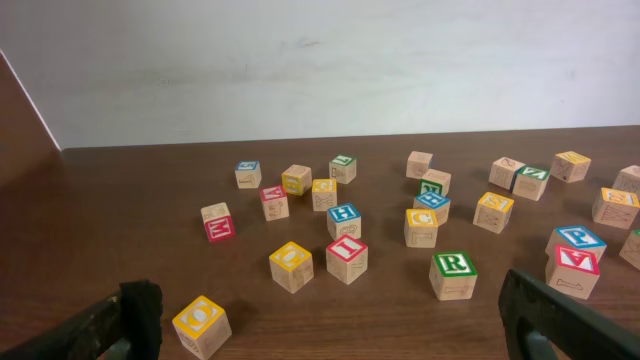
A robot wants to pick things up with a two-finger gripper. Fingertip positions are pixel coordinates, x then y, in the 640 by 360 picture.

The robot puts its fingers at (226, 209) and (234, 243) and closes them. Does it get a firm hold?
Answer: Yes

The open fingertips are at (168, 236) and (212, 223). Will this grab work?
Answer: No

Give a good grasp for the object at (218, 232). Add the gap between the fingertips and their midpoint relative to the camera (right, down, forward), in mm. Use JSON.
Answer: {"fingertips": [[197, 235], [240, 221]], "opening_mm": 52, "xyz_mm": [-123, 58, 397]}

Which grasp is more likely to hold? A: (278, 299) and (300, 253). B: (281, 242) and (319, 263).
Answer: A

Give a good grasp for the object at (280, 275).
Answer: [[261, 267], [323, 288]]

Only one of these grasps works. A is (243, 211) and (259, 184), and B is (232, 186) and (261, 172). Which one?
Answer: B

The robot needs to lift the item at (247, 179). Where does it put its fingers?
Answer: [[234, 189], [264, 172]]

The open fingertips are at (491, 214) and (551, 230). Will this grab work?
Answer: No

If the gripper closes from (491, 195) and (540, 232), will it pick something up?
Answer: No

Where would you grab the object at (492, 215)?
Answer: [[470, 209], [517, 226]]

